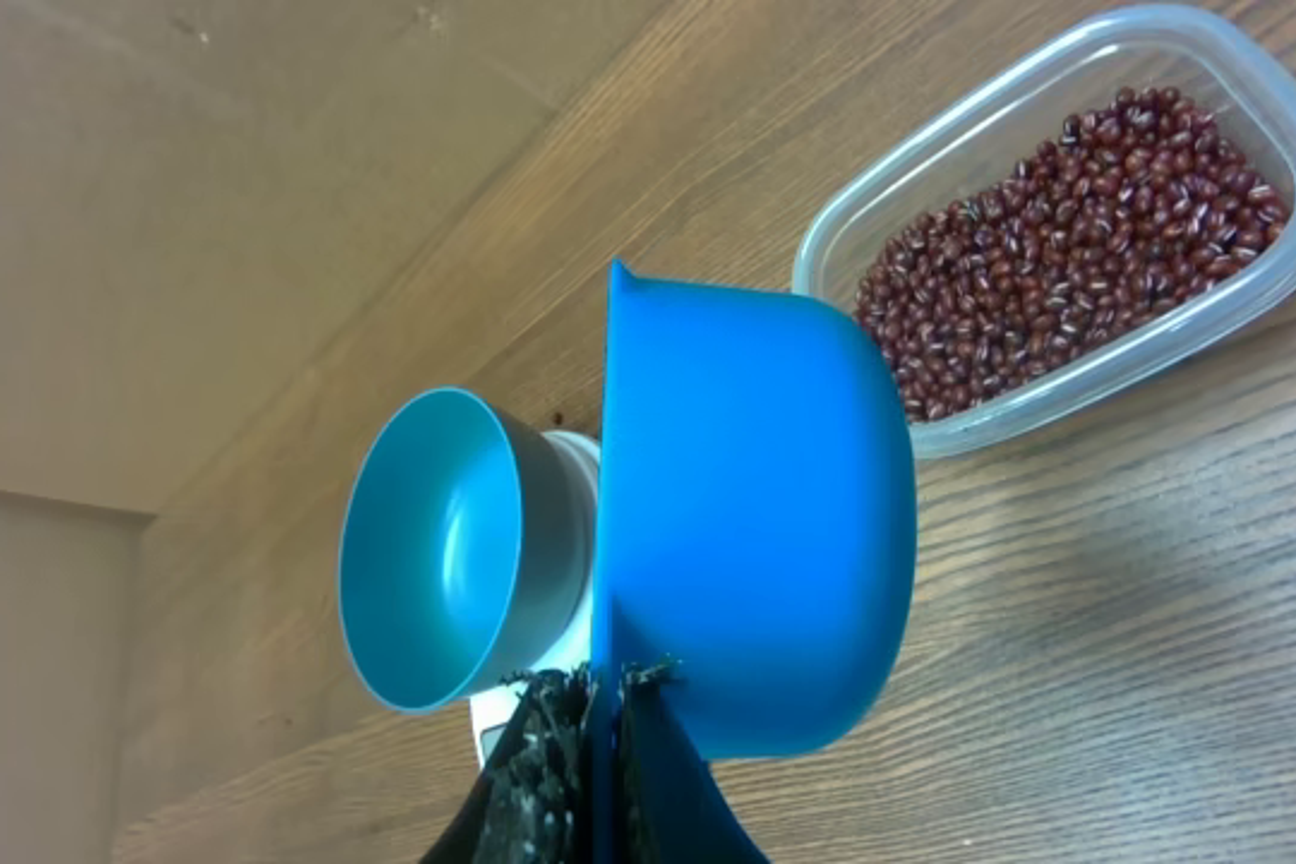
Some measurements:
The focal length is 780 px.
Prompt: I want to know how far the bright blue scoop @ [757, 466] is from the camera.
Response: Around 10.3 centimetres

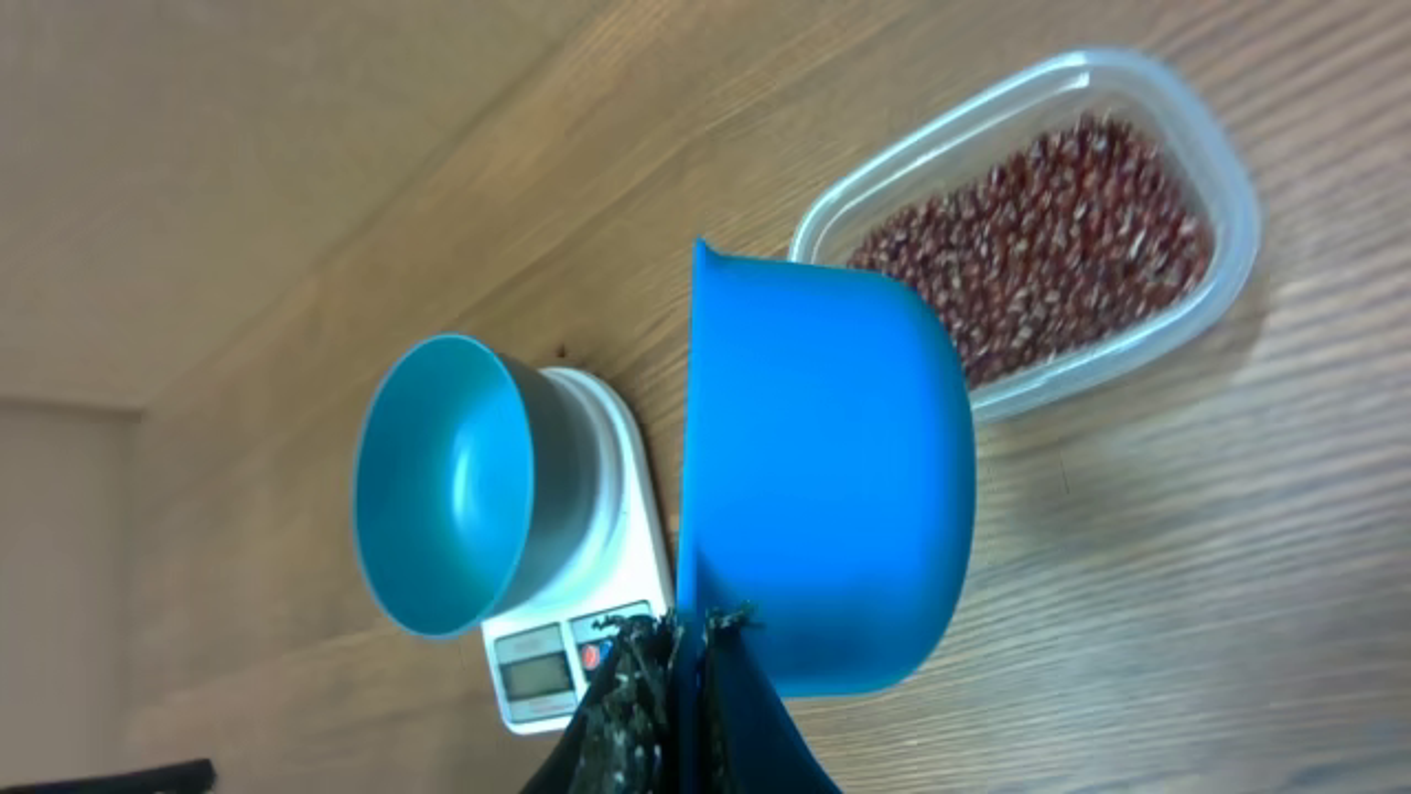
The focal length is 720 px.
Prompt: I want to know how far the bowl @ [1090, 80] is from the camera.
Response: Around 25.9 centimetres

